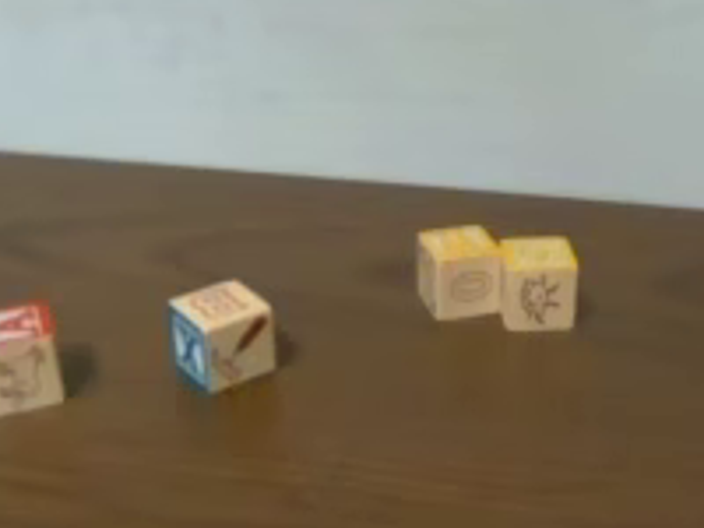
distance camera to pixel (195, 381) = 17.9 inches
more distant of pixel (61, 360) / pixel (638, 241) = pixel (638, 241)
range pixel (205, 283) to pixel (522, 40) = 7.8 inches
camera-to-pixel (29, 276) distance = 21.4 inches
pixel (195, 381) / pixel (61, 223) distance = 6.8 inches
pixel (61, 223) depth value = 23.3 inches
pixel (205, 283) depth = 20.8 inches
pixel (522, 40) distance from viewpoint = 22.5 inches
